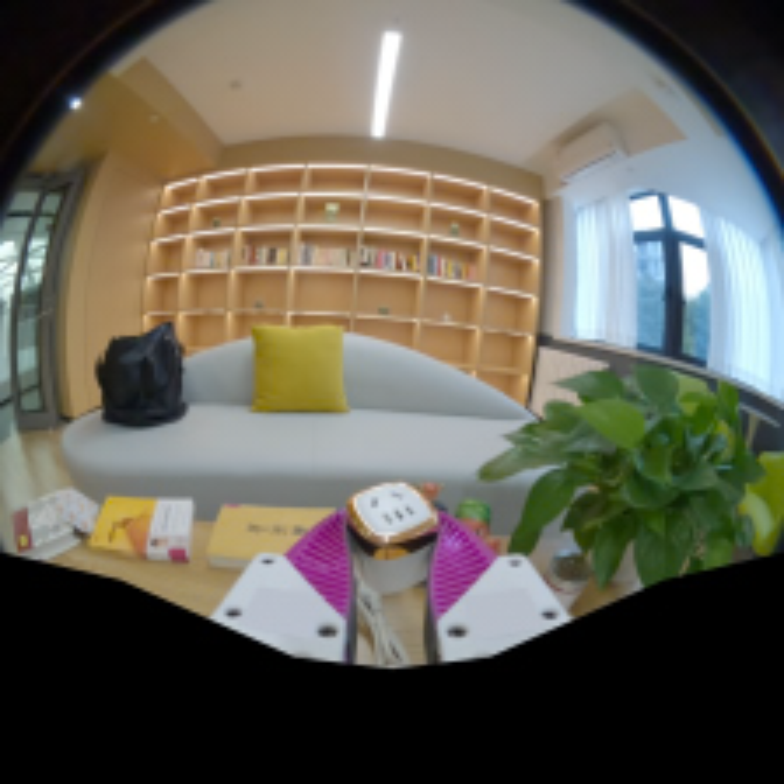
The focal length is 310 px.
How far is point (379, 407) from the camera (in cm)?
132.3
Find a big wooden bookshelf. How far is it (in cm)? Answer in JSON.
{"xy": [344, 253], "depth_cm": 247.7}
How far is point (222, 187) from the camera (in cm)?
213.6
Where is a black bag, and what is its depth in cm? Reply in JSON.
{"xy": [141, 379], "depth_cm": 75.1}
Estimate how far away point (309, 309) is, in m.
2.551
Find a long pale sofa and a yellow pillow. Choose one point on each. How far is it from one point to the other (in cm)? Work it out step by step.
Long pale sofa: at (299, 446), depth: about 87.8 cm
Yellow pillow: at (299, 369), depth: about 118.0 cm
Difference in the image plane: about 26.8 cm
Depth difference = 118.0 - 87.8 = 30.2 cm
Distance = sqrt(difference in the image plane^2 + depth difference^2) = sqrt(26.8^2 + 30.2^2) = 40.4 cm
